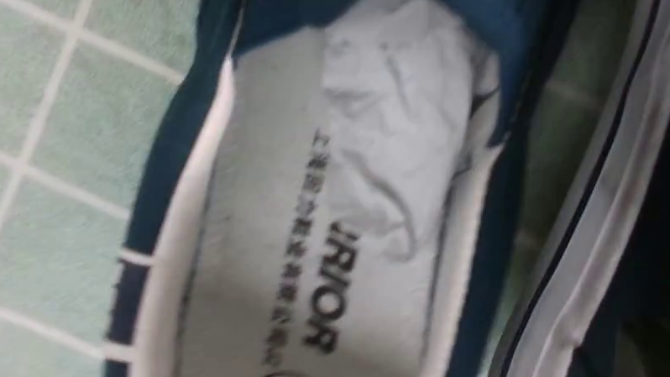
**Where in the image can you see a can?**
I can't find the can in this picture.

**If you stretched a string from the floor shoe @ <299, 289> straight to pixel <47, 255>, how long would it be?**
9.5 cm

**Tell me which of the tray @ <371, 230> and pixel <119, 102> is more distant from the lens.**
I can't find the tray in this picture.

